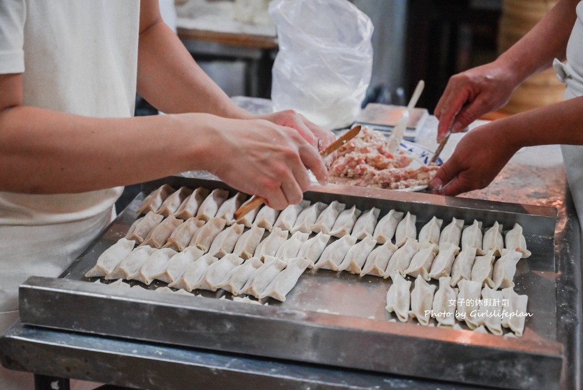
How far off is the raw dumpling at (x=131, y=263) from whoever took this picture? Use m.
1.181 metres
